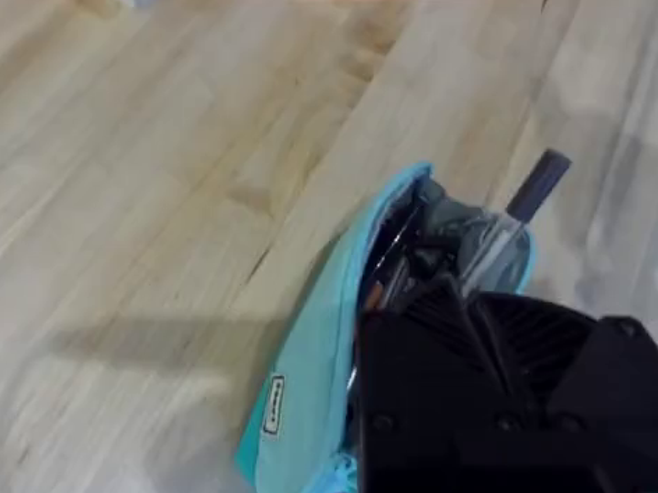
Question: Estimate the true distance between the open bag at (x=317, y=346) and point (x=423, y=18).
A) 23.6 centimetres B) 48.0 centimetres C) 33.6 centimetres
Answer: C

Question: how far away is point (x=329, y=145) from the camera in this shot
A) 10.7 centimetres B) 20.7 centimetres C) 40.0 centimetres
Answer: C

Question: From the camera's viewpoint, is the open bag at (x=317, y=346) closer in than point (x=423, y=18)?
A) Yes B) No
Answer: A

